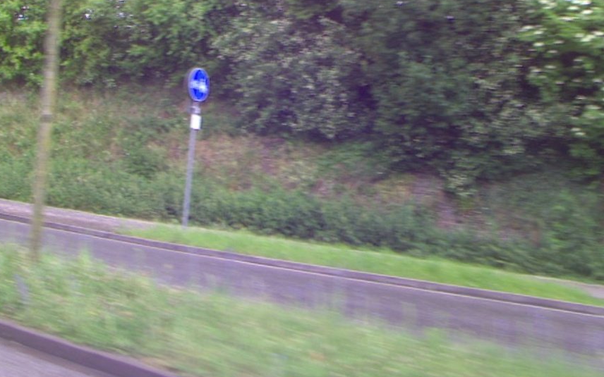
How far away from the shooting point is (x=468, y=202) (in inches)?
594

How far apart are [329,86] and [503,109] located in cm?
388

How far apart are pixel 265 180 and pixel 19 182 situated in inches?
272

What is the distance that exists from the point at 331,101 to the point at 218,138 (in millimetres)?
3581

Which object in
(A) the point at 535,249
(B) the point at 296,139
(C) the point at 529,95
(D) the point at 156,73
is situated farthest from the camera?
(D) the point at 156,73

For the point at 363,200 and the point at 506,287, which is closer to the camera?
the point at 506,287

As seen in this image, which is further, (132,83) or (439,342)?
(132,83)

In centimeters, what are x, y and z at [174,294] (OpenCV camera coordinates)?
(-128, 103, 687)

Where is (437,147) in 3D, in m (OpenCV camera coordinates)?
(2.84, -0.83, 15.11)

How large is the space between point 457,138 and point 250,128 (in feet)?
17.7

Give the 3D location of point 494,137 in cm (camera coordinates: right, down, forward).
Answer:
(398, -102, 1487)

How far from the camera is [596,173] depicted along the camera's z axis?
14.3 meters

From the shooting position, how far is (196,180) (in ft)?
56.6

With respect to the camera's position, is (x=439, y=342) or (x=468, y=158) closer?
(x=439, y=342)

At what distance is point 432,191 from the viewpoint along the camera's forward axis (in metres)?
15.4

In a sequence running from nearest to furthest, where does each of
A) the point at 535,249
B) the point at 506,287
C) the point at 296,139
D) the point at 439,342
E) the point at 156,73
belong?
the point at 439,342, the point at 506,287, the point at 535,249, the point at 296,139, the point at 156,73

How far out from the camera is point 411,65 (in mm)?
14400

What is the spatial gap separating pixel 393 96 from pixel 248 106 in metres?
3.72

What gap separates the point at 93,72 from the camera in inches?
804

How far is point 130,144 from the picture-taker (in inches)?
726

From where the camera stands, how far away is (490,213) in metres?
14.9

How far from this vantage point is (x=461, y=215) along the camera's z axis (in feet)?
49.5

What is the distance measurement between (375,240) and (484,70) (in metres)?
4.02
